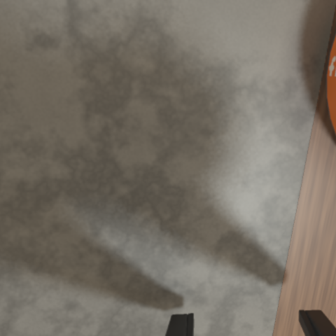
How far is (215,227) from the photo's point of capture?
14.3 cm

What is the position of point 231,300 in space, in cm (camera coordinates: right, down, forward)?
(2.5, 5.2, 15.3)

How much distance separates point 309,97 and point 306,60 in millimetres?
13

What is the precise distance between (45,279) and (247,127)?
8.6cm

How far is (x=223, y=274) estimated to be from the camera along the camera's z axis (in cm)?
14.9

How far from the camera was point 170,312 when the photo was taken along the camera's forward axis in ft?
0.491

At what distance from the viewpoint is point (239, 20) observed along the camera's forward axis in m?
0.126

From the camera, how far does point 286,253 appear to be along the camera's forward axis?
15.1cm

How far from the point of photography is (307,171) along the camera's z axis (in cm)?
14.3

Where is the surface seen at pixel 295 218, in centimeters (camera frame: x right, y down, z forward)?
(4.9, 1.9, 14.7)

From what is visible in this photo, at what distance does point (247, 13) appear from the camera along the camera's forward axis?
0.125 meters

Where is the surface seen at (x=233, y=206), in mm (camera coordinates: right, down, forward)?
(24, 14, 142)

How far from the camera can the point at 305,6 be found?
12.7 cm

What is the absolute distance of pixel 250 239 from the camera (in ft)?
0.482
